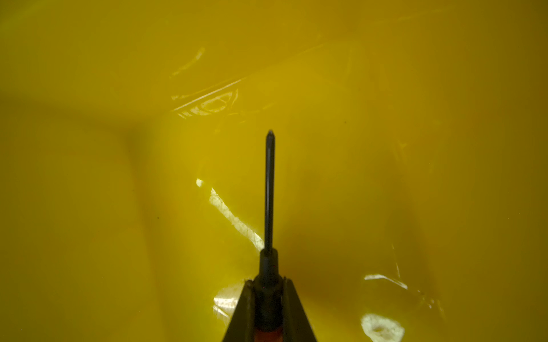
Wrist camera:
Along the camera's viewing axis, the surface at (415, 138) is 90 mm out.
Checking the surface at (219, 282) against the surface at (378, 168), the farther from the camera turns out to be the surface at (219, 282).
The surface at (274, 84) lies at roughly 107 mm from the camera.
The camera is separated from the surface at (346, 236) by 103 mm.
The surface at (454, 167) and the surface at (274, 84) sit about 93 mm from each other.
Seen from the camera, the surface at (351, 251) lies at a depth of 103 mm.
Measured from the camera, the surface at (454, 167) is 85 mm away.
